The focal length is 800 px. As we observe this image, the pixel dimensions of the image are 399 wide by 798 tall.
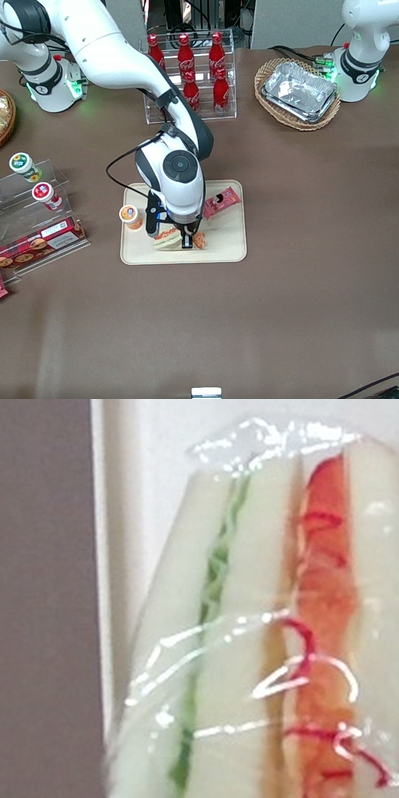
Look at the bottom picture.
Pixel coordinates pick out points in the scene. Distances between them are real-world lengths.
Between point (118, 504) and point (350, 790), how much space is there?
0.142m

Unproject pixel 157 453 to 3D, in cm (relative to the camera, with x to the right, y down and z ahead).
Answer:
(-1.1, -4.1, 23.8)

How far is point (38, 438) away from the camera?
251mm

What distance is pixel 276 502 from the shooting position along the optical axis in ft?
0.543

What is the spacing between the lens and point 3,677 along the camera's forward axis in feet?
0.835

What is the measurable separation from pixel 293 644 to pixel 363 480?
4.8cm

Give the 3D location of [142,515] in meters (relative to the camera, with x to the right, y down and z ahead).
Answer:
(-0.016, -0.024, 0.240)

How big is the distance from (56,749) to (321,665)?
138 mm

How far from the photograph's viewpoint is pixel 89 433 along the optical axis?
246 millimetres

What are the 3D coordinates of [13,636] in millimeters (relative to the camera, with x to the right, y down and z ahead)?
(-56, 12, 253)

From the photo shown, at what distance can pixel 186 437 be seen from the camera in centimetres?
23.6

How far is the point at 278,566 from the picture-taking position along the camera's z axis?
0.151 metres

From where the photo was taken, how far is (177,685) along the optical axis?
0.441 ft

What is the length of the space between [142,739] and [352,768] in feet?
0.112

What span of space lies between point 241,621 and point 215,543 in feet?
0.079

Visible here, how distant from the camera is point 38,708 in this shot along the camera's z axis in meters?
0.251

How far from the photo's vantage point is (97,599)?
0.246 metres
